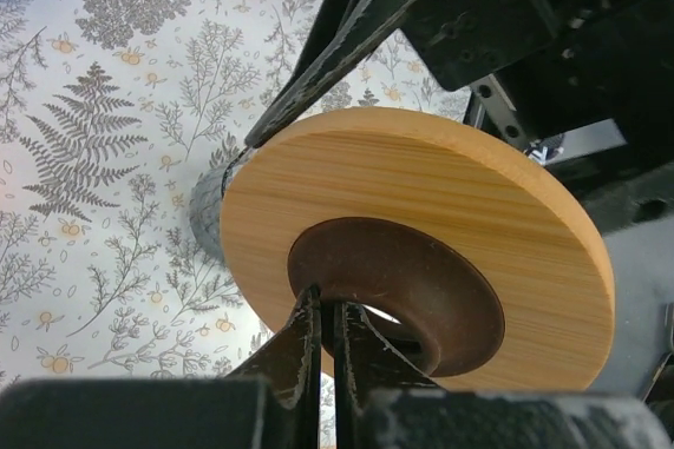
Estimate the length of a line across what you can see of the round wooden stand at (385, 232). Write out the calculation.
Real size: about 10.9 cm
Edge pixels: (232, 181), (613, 309)
Size in the image = sqrt((613 - 232)^2 + (309 - 181)^2) = 402 px
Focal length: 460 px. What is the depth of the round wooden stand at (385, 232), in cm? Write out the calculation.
Distance from the camera = focal length * real size / size in the image = 460 * 10.9 / 402 = 12.5 cm
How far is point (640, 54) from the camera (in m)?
0.132
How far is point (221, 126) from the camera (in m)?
0.485
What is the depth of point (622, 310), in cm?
66.8
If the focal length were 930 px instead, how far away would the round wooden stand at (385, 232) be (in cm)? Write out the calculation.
Distance from the camera = focal length * real size / size in the image = 930 * 10.9 / 402 = 25.2 cm
